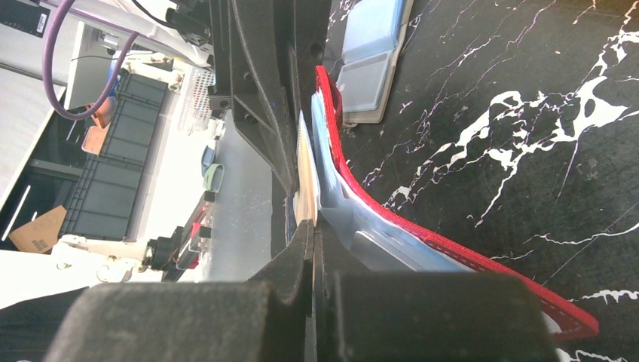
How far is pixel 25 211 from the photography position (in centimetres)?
220.9

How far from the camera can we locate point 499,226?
19.5cm

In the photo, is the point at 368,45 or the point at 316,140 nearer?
the point at 316,140

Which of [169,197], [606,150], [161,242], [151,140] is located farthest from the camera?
[151,140]

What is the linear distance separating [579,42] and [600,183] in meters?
0.083

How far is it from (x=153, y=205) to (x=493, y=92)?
8.106 ft

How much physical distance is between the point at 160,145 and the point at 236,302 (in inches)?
111.26

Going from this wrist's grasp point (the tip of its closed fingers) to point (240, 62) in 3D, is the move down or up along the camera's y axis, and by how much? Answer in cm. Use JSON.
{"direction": "up", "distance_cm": 9.3}

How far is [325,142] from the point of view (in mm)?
152

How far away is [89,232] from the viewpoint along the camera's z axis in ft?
6.694

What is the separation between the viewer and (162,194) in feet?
7.772

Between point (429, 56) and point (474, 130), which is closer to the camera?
point (474, 130)

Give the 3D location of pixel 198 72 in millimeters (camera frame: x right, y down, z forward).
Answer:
(-379, -348, 1014)

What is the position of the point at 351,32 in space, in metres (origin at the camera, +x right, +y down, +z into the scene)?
(0.037, -0.181, 0.387)

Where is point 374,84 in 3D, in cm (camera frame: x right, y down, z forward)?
(5.6, -10.3, 33.6)

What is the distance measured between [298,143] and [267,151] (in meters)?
0.037

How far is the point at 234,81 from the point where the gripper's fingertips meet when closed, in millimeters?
113

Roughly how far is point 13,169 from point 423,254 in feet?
9.971

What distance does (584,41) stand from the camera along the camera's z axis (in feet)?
0.587

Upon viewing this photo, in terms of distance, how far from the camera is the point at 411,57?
1.006 feet

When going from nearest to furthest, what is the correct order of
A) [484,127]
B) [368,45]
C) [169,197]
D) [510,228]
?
[510,228] < [484,127] < [368,45] < [169,197]

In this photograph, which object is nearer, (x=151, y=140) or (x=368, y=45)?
(x=368, y=45)

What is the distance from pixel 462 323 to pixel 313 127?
0.145m

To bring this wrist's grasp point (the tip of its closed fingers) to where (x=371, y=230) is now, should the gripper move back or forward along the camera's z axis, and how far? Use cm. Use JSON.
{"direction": "back", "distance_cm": 2.9}

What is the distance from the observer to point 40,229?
206.1 cm

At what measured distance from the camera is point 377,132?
0.323 metres

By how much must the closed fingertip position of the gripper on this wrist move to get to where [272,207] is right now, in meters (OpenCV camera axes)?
(-0.073, 0.018, 0.366)
